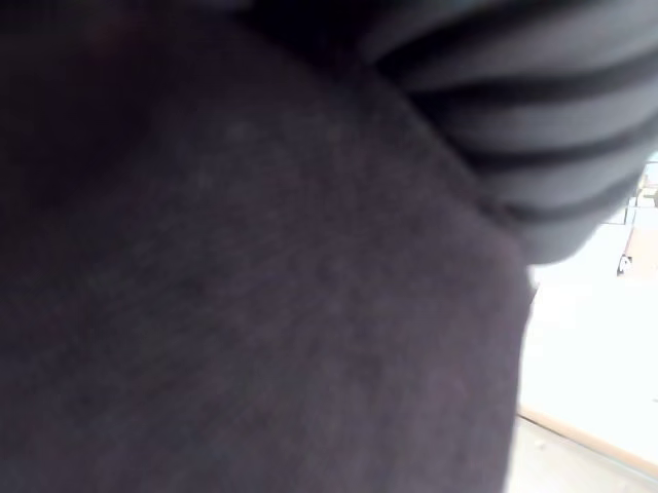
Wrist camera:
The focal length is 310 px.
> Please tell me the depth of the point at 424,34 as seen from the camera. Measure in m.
Around 0.049 m.
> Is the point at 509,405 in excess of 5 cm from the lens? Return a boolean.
True
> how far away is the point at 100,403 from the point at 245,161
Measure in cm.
Close to 4.6 cm.
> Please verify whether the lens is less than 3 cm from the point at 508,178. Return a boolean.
False
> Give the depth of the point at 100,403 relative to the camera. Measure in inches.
It's 1.9 in away.
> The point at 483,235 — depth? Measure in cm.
It's roughly 6.3 cm from the lens.
